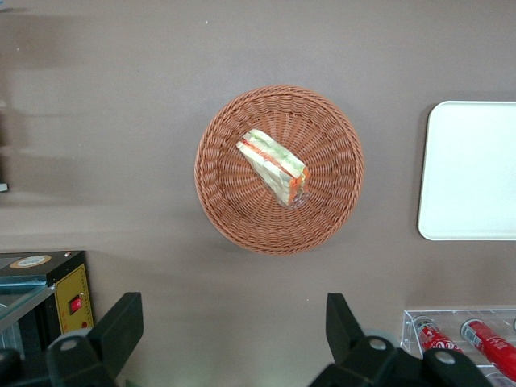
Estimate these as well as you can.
Along the approach direction, how far must the gripper still advance to reach the basket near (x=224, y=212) in mm? -> 409 millimeters.
What's the left-right separation from the fingertips to the basket in mm? -> 51 millimeters left.
